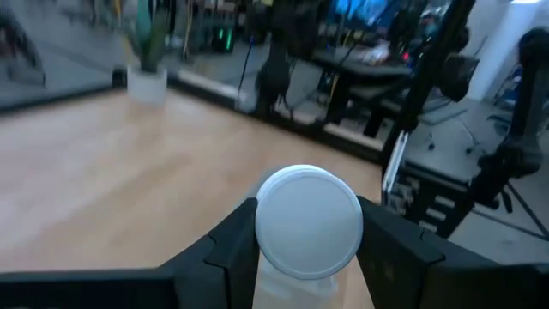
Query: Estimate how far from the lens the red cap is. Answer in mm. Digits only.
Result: not in the image
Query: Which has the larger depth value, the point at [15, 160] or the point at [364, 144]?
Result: point at [364, 144]
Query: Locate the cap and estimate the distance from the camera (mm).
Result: [309, 221], 93 millimeters
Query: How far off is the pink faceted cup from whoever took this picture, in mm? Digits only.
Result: pink faceted cup not found
